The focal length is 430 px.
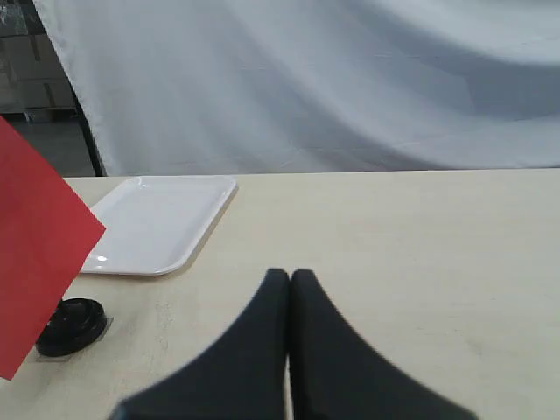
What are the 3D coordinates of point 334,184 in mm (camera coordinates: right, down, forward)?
(87, -12, 675)

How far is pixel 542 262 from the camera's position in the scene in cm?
46.2

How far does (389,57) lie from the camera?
3.697 feet

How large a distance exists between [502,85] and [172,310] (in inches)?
40.74

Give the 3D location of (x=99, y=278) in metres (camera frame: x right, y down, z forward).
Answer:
(-0.209, 0.101, 0.504)

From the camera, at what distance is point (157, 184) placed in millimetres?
732

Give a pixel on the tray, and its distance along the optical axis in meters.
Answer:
(158, 223), 0.609 meters

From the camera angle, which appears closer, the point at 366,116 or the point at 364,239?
the point at 364,239

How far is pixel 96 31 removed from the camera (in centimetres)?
126.8

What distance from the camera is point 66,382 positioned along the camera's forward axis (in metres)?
0.373

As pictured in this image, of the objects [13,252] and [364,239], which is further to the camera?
[364,239]

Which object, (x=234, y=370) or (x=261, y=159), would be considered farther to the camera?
(x=261, y=159)

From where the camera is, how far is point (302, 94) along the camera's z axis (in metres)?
1.203

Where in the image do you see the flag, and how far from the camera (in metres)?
[39,254], 0.358 metres

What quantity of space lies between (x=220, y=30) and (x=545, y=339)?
3.432ft

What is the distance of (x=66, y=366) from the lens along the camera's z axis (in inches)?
15.32

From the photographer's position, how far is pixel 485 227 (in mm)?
529

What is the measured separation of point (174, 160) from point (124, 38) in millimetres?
383

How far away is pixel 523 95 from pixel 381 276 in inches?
35.48
